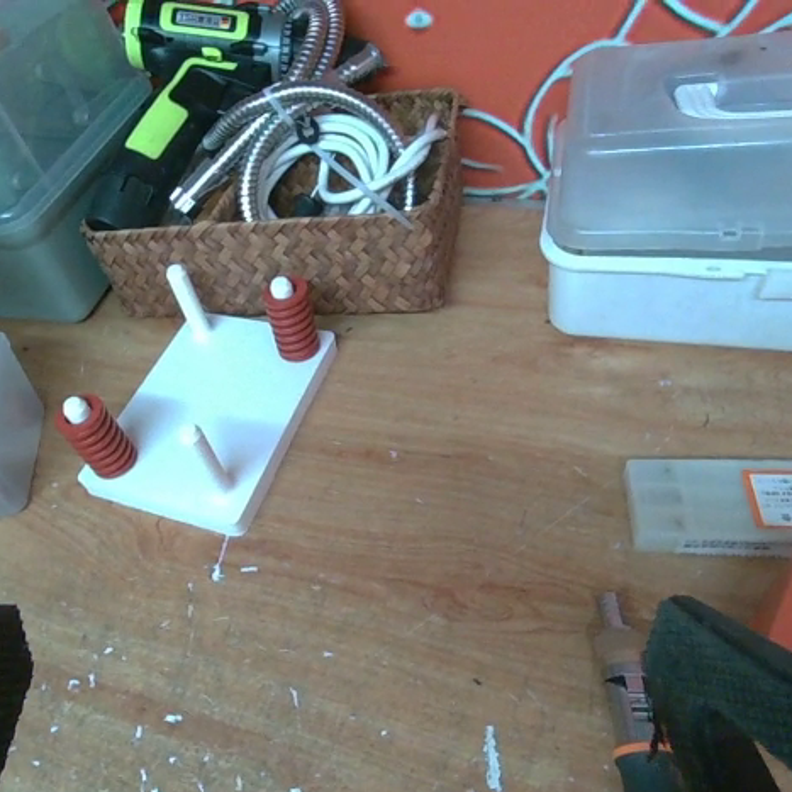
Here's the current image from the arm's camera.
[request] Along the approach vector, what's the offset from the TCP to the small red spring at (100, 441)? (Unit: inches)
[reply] 10.6 inches
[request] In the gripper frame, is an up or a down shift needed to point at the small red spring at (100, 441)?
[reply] down
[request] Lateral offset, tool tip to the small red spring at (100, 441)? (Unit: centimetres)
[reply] 14.3 centimetres left
